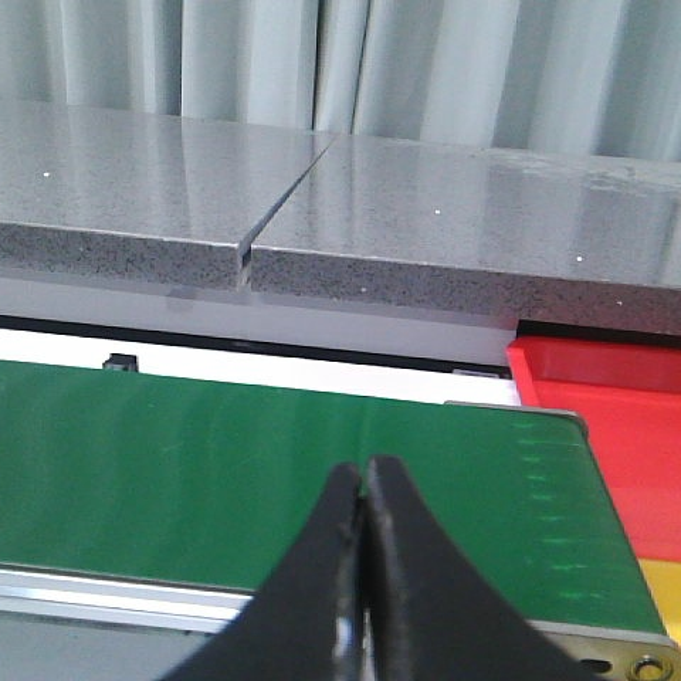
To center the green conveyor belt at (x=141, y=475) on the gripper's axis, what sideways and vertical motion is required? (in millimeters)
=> Aligning the claw with the green conveyor belt at (x=141, y=475) in the tool frame takes 101 millimeters left and 102 millimeters down.
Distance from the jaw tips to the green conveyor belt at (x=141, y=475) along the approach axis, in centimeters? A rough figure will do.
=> Approximately 17 centimeters.
